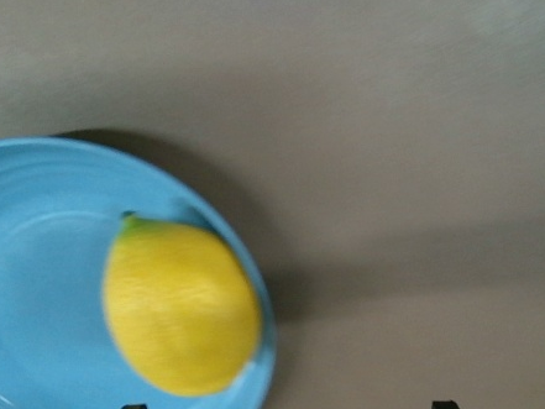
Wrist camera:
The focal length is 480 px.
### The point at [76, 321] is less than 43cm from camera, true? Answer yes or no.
yes

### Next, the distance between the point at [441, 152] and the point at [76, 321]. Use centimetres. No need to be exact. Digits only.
21

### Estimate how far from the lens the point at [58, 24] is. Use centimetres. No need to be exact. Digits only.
23

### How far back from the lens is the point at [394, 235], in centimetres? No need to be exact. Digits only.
24

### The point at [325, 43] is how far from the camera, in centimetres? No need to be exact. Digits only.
22

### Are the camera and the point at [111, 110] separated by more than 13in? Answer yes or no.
no

